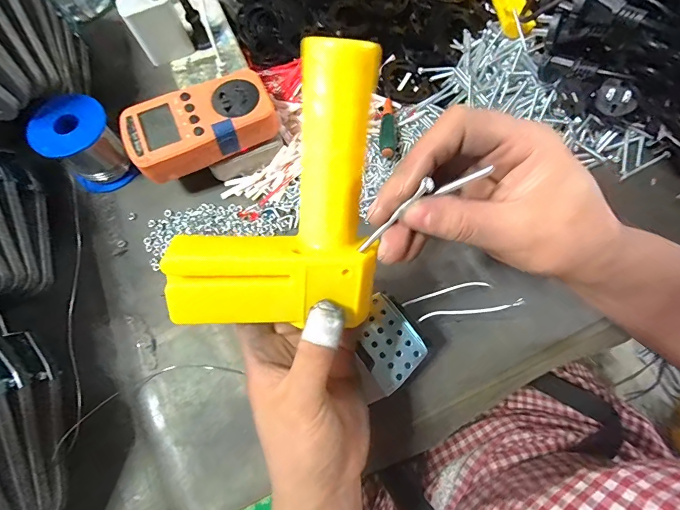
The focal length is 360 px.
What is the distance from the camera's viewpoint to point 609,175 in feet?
1.203

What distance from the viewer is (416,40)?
0.401 meters

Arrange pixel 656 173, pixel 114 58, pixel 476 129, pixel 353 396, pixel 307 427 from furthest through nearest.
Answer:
pixel 114 58, pixel 656 173, pixel 353 396, pixel 307 427, pixel 476 129

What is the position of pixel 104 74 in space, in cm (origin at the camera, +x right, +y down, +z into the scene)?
(-29.1, -22.3, 44.3)

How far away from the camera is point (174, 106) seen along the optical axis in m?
0.320

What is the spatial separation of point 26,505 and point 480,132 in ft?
1.211

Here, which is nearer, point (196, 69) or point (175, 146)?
point (175, 146)

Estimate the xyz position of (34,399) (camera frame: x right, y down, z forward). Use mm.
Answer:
(-230, 109, 270)

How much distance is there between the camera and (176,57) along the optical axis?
39.2cm

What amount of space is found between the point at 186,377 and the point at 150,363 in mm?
34

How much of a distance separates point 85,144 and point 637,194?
1.763 ft

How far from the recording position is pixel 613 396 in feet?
1.429

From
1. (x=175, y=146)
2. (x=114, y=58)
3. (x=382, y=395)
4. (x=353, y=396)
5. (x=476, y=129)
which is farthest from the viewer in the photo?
(x=114, y=58)

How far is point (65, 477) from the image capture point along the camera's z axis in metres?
0.278

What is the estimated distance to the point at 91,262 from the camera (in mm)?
343

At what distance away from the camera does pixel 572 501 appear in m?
0.201

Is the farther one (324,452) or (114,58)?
(114,58)

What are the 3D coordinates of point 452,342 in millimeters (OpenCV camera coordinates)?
(97, 75, 310)

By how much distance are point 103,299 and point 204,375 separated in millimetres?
123

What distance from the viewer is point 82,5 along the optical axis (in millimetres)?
485

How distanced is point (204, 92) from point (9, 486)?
331 mm

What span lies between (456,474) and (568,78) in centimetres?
37.3

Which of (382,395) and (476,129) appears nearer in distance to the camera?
(476,129)
